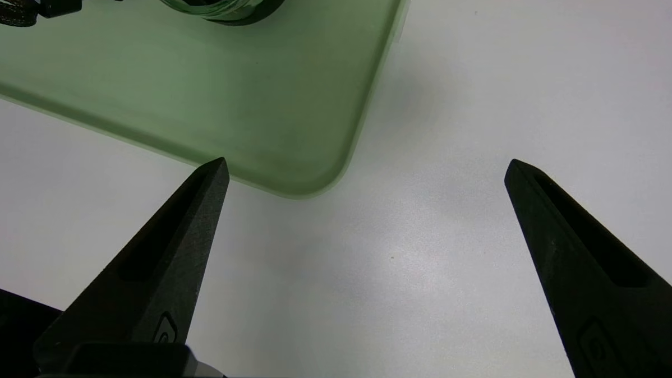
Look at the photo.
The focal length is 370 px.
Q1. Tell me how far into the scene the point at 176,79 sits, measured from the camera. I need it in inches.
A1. 9.1 inches.

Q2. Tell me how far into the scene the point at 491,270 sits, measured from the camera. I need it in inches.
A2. 9.4 inches.

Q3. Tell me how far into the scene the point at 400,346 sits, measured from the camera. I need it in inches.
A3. 10.0 inches.

